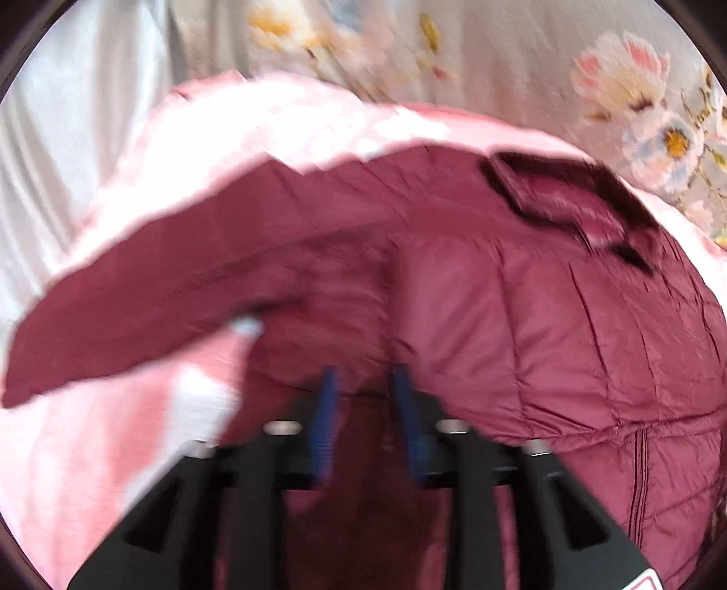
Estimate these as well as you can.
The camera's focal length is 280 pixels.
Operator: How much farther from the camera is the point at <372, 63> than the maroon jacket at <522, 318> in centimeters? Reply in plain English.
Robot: Roughly 19.4 centimetres farther from the camera.
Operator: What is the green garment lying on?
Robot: It's maroon, on pink-and-white fabric.
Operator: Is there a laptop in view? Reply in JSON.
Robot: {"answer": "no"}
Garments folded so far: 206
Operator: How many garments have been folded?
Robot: 206 garments have been folded so far.
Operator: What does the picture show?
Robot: A maroon jacket is spread out on pink-and-white fabric, with floral fabric behind it and black gripper jaws in front.
